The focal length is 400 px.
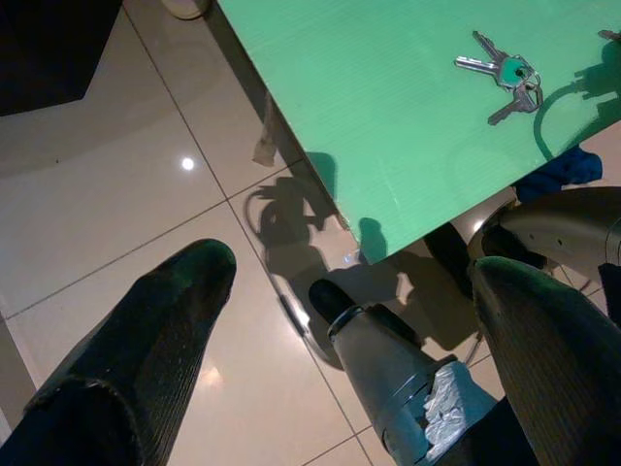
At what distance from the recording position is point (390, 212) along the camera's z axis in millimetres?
270

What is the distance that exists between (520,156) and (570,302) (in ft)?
0.764

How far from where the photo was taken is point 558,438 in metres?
0.066

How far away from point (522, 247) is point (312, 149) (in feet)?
1.082

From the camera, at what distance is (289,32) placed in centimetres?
27.4

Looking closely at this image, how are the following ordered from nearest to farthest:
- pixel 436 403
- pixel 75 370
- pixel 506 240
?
pixel 75 370
pixel 436 403
pixel 506 240

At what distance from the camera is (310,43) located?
27.5cm

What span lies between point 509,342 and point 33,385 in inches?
34.09

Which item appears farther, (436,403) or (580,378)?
(436,403)

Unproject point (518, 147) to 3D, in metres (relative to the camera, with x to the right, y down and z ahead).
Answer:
(0.141, -0.060, 0.274)

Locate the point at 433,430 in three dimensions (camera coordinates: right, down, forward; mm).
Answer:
(69, 116, 233)

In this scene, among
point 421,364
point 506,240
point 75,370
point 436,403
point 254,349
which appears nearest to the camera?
point 75,370

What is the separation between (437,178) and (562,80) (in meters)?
0.114

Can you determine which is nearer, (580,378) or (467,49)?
(580,378)

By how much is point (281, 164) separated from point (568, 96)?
1.831 feet

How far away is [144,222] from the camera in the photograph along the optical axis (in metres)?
0.758

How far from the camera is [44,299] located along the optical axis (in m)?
0.739

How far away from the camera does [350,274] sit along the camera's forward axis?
0.763 m

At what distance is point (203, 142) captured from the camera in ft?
2.546

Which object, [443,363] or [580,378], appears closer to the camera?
[580,378]

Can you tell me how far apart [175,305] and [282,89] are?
22.9 cm

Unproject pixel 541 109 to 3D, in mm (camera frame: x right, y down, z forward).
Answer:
(158, -87, 276)

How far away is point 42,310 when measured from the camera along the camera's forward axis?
0.737 meters
